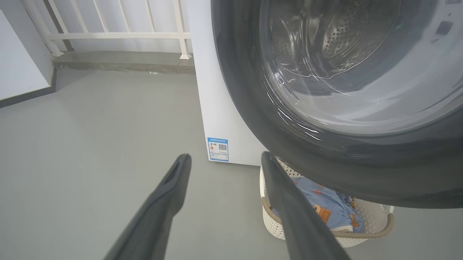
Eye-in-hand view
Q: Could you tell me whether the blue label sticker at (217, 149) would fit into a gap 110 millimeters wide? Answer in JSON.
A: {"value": true}
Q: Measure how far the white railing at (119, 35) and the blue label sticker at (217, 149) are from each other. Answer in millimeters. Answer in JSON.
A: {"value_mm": 1167}
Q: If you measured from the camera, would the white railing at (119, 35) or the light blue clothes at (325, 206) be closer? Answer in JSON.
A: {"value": "light blue clothes"}
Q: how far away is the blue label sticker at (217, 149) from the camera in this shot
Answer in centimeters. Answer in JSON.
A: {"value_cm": 59.1}
